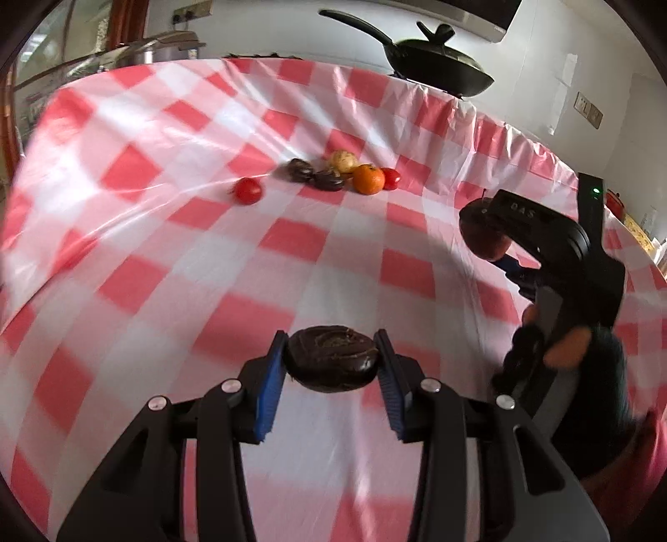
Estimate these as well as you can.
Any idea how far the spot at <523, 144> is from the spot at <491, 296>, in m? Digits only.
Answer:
0.259
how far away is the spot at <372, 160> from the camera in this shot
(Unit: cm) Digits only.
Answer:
36.9
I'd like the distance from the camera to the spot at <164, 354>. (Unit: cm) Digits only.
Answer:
13.5
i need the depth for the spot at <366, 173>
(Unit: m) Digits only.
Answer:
0.323
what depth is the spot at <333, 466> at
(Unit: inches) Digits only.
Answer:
4.4
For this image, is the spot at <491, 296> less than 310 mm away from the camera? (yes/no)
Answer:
Yes.
